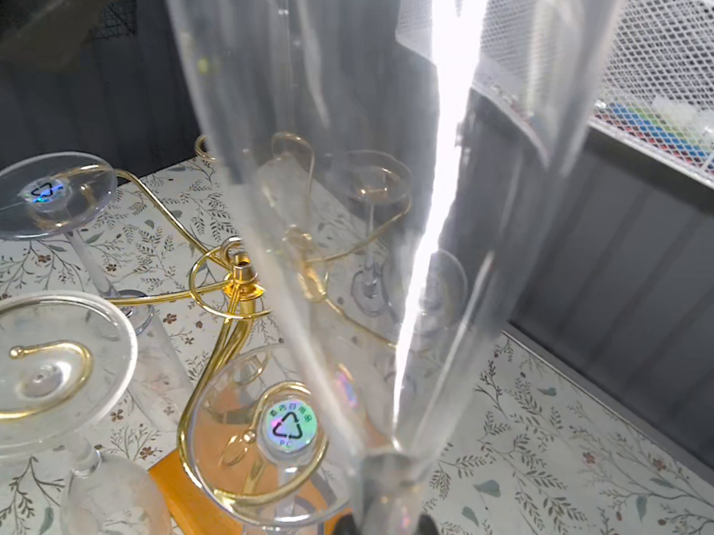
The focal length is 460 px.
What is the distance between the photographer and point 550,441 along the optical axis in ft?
1.852

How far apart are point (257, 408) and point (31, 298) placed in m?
0.107

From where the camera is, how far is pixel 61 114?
29.22 inches

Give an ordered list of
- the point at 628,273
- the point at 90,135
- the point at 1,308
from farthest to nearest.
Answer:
1. the point at 90,135
2. the point at 628,273
3. the point at 1,308

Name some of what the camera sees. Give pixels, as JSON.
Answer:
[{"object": "wine glass rack", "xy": [239, 283]}]

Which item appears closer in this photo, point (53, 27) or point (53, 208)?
point (53, 27)

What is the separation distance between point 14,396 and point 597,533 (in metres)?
0.556

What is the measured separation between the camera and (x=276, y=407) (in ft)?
0.601

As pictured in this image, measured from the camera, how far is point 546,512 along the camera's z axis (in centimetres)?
50.4

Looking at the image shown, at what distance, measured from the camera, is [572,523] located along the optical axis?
49.8 centimetres

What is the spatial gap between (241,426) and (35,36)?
0.434 ft

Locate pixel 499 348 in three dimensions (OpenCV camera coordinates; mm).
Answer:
(207, 111, 658)

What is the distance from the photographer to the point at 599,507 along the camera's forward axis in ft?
1.686

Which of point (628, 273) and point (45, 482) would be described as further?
point (628, 273)

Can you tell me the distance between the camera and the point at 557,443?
1.849 ft

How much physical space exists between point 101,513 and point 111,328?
0.119m

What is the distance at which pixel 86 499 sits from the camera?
9.78 inches

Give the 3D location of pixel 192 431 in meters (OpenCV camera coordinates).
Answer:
(-0.060, 0.057, 0.173)
